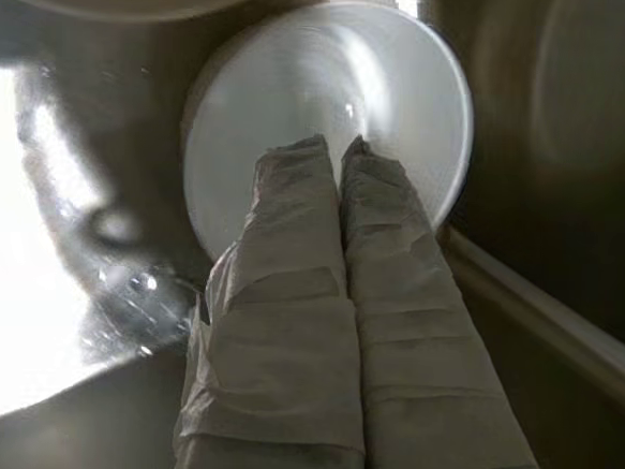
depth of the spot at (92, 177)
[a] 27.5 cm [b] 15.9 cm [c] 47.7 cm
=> a
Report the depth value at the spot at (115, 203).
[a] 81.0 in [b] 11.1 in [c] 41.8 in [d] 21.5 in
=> b
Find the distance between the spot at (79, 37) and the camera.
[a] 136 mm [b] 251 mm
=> b
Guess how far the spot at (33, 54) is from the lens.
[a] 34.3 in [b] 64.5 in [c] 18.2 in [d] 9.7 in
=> d
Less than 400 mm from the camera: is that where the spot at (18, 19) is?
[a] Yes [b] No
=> a
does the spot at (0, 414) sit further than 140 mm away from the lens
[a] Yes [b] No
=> a
